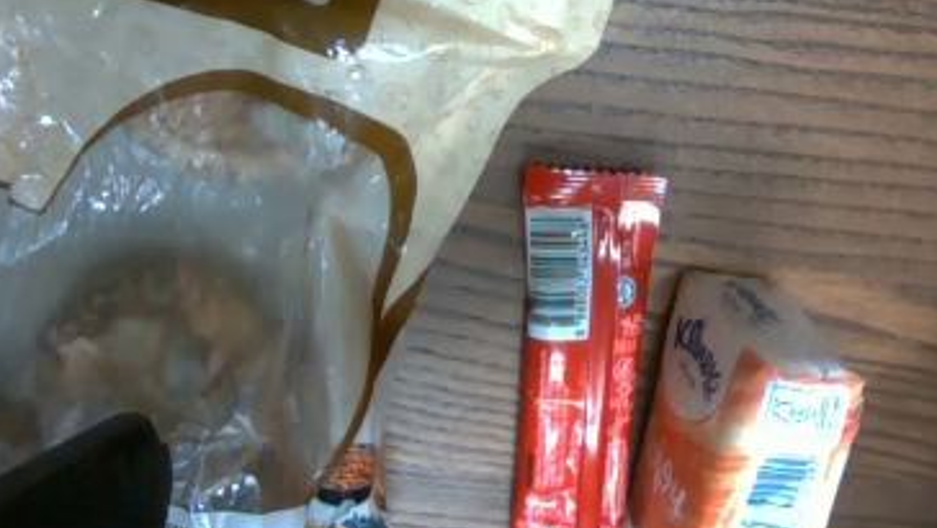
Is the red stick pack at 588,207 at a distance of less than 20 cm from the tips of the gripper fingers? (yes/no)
Yes.
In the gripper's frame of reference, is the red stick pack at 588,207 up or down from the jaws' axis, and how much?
2.2 cm down.
